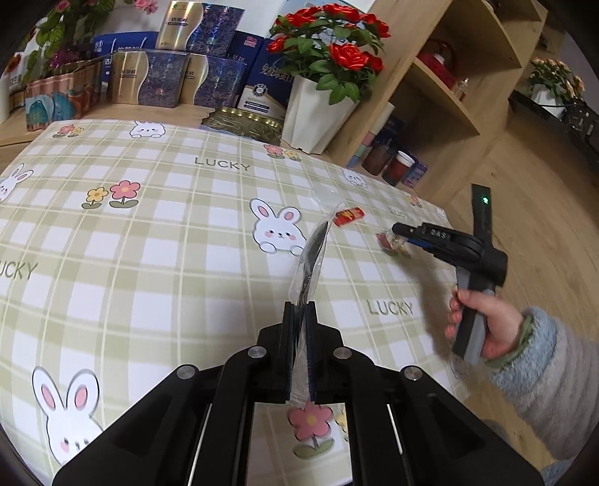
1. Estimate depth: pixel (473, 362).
18.6 cm.
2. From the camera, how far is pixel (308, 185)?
39.8 cm.
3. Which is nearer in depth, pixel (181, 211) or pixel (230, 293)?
Pixel (230, 293).
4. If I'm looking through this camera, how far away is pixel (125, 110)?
39.8 cm.
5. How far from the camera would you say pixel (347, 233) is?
35.1 cm.
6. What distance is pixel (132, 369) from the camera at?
12.1 cm.
